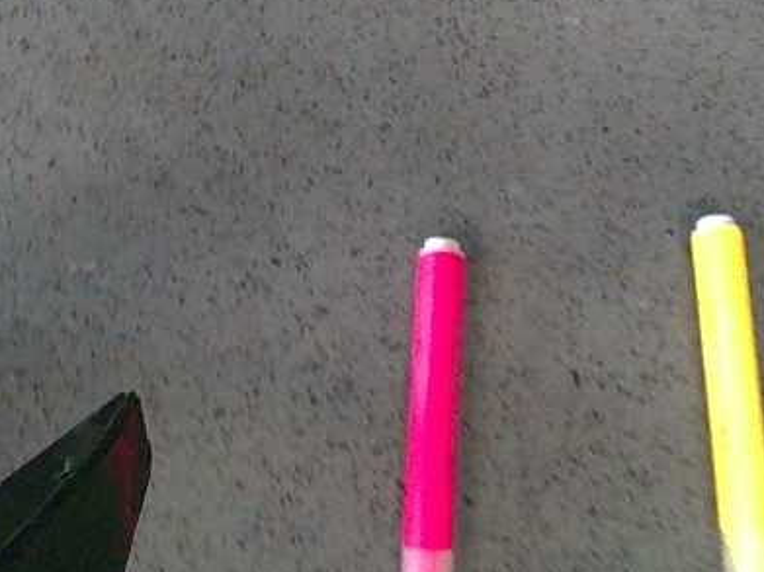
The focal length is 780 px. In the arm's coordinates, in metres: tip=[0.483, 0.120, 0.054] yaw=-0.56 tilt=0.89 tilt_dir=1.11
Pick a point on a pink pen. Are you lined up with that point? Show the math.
Pink pen: at (434, 432)
Where the gripper would land if lowered vertically: (473, 488)
Error right in the picture ≈ -0.011 m
Error up in the picture ≈ 0.016 m
Picture right, in the arm's axes = (cos(yaw), sin(yaw)) = (cos(-0.56), sin(-0.56)) = (0.847, -0.531)
Picture up, in the arm's axes = (-sin(yaw), cos(yaw)) = (0.531, 0.847)
Move = error right * picture right + error up * picture up = -0.011 * (0.847, -0.531) + 0.016 * (0.531, 0.847) = (-0.001, 0.019) m
Goal = tip + move = (0.483, 0.120) + (-0.001, 0.019) = (0.482, 0.139) m
Distance to move = sqrt((-0.001)^2 + 0.019^2) = 0.019 m
Lined up (within 0.02 m)? 0.019 < 0.02, so yes
